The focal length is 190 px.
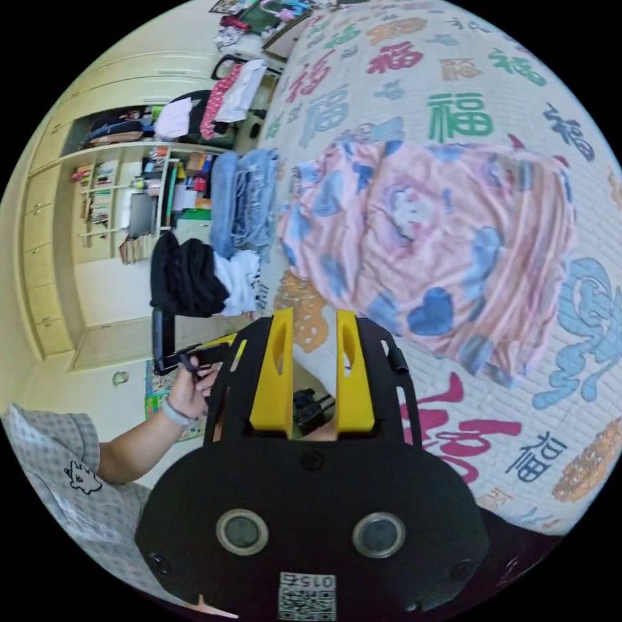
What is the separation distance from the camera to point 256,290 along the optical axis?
51.1 centimetres

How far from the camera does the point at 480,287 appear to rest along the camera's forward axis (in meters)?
0.14

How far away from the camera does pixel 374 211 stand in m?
0.23

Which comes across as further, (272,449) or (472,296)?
(472,296)

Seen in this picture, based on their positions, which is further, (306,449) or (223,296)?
(223,296)

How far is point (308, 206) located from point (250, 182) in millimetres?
184

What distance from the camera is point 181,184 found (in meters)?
1.48

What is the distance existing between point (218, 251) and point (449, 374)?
0.51m

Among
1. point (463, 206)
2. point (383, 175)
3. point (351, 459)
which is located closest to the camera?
point (351, 459)

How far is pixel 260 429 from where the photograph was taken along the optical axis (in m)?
0.06

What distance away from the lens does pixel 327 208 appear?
0.962 ft

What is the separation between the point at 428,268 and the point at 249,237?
16.48 inches

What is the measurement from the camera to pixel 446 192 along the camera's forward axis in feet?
0.49

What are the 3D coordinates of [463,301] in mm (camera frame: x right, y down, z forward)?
(161, -11, 159)

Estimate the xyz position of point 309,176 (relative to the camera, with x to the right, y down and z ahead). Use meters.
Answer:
(-0.005, -0.263, 0.315)

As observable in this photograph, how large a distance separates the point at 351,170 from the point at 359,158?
0.02 m

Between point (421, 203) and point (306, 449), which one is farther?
point (421, 203)

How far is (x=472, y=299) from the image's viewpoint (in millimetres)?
151

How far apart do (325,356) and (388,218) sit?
0.24 meters

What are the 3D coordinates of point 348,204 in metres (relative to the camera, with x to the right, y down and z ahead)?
(0.056, -0.163, 0.260)

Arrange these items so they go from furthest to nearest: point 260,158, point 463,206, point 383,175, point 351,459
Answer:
point 260,158 → point 383,175 → point 463,206 → point 351,459

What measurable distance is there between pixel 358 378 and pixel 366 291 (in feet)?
0.66

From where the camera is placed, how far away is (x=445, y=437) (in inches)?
6.64
